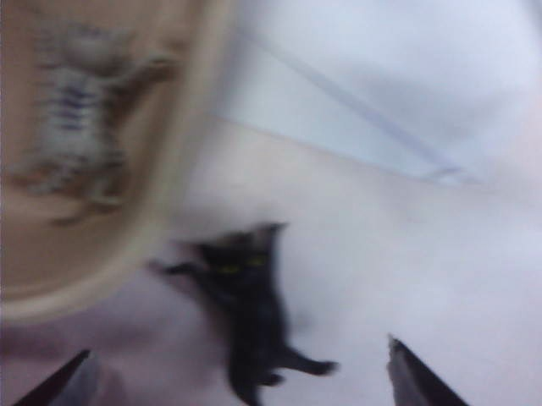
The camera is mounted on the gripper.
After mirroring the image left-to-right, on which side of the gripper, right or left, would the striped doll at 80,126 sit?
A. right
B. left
A

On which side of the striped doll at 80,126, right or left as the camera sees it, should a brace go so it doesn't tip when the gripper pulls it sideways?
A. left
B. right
B

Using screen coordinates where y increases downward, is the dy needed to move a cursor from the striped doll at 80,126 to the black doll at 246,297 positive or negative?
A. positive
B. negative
A

